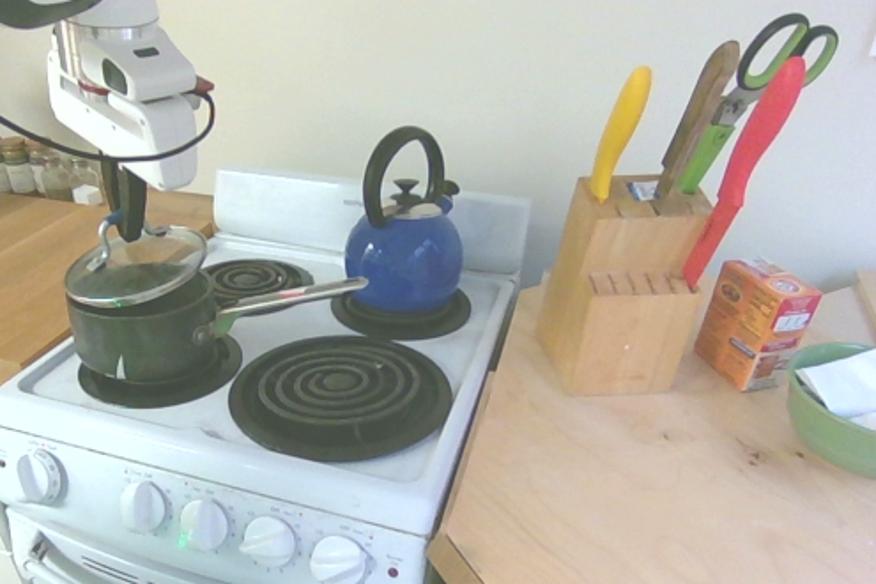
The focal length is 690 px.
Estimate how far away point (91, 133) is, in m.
0.655
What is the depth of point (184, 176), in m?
0.607
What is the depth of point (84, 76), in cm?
57.8
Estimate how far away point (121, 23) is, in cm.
55.5
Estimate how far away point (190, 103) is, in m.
0.587
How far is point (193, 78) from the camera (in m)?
0.578
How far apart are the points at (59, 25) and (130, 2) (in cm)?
6.4
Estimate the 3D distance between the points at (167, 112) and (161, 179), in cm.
5.6
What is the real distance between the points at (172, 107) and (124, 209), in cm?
14.4
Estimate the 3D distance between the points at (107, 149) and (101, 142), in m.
0.009
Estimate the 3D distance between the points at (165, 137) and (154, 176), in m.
0.040
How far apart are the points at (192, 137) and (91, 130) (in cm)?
12.5
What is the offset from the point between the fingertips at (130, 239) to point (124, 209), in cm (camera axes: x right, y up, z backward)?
0.7, 2.1, 4.1
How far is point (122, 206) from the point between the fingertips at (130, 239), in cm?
4.9
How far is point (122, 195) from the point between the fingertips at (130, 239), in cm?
6.1
